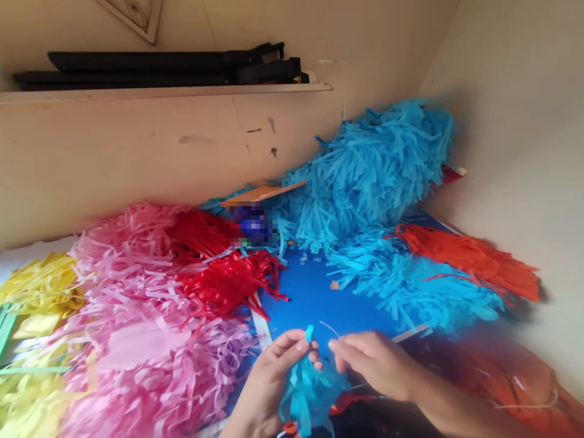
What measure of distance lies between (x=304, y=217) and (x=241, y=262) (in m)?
0.211

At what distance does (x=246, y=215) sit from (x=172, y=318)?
30.9 cm

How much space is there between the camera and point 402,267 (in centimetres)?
43.2

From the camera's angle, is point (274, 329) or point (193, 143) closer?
point (274, 329)

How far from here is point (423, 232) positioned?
509 millimetres

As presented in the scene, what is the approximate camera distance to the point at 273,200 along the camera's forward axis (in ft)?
1.783

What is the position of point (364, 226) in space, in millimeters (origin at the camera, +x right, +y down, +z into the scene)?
(195, 29, 499)

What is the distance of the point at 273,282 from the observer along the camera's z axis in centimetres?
45.4

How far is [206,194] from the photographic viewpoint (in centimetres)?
63.1

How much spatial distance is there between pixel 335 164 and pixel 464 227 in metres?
0.454

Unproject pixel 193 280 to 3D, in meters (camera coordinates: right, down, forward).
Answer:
(-0.194, 0.164, 0.404)

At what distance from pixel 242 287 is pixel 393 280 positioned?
13.40 inches

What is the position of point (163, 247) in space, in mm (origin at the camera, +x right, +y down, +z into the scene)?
(-315, 94, 511)

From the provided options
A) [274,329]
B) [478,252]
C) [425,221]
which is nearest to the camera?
[274,329]

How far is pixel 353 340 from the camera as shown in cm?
24.3

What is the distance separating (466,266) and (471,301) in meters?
0.098

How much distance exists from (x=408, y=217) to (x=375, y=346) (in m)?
0.487

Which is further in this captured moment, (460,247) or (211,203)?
(211,203)

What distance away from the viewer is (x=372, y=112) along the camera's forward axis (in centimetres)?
47.5

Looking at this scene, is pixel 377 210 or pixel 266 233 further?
pixel 266 233

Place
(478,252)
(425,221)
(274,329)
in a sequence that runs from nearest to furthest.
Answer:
1. (274,329)
2. (478,252)
3. (425,221)

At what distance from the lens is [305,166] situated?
52.4cm

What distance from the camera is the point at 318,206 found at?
19.07 inches
